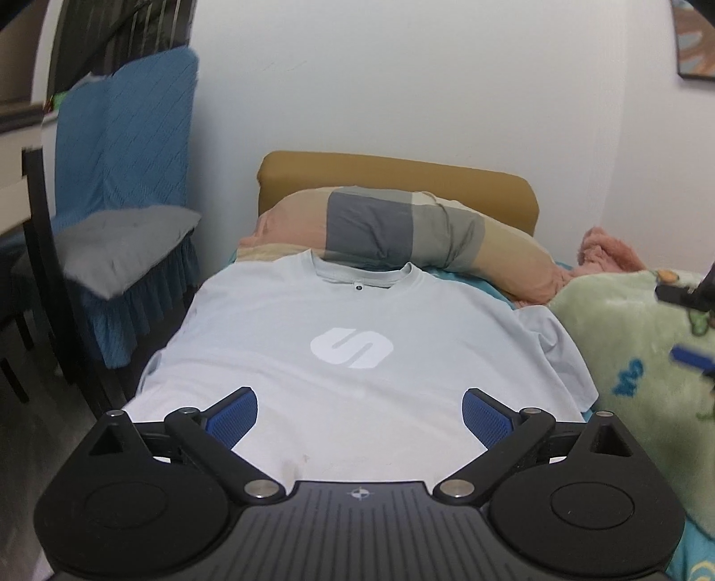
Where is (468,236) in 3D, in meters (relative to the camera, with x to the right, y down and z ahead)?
(0.206, -0.145, 0.606)

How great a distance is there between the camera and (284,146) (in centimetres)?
90.5

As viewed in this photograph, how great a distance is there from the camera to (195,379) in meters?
0.333

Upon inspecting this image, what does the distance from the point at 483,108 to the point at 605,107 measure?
1.642ft

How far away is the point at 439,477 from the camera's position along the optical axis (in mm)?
252

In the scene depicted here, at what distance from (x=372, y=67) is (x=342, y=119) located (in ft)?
0.628

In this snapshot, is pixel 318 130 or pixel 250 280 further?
pixel 318 130

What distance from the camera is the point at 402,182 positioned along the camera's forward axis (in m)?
0.840

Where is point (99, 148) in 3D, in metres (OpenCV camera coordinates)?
(-0.864, -0.539, 0.736)

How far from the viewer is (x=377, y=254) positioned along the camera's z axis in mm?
589

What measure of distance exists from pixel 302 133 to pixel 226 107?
0.270 metres

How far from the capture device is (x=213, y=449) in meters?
0.073

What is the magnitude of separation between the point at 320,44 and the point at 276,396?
3.192 ft

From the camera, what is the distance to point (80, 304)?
1.660ft

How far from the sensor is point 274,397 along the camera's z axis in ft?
1.047

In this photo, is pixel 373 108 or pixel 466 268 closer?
pixel 466 268

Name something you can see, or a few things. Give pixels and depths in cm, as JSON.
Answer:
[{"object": "green fleece blanket", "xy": [635, 340], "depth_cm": 30.7}, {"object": "grey cushion", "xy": [125, 246], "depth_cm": 56.8}, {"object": "blue-covered chair", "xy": [125, 157], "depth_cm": 71.2}, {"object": "pale blue T-shirt", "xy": [358, 322], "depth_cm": 44.4}, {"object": "patchwork pillow", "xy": [402, 233], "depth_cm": 59.4}, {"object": "tan headboard", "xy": [398, 170], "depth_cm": 85.5}]

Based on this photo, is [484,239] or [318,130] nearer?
[484,239]
